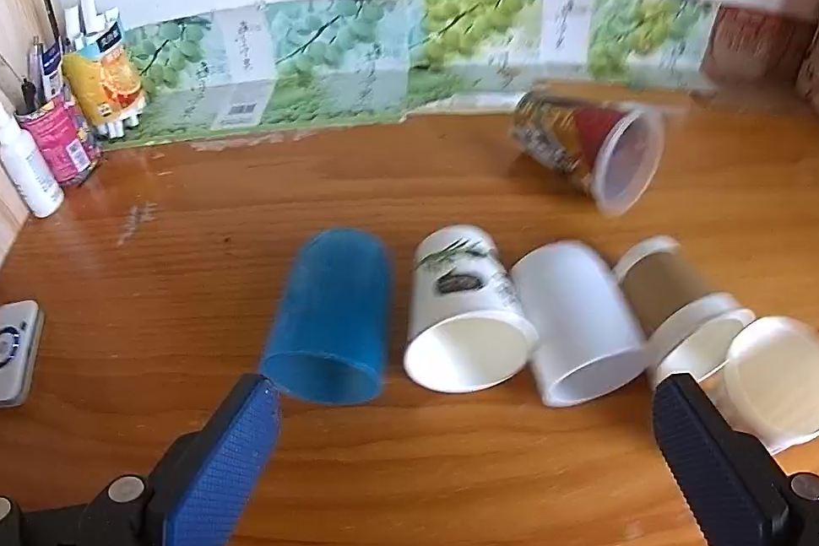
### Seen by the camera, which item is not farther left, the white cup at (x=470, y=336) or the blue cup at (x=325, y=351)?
the white cup

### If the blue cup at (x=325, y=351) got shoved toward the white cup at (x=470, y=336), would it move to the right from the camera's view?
yes

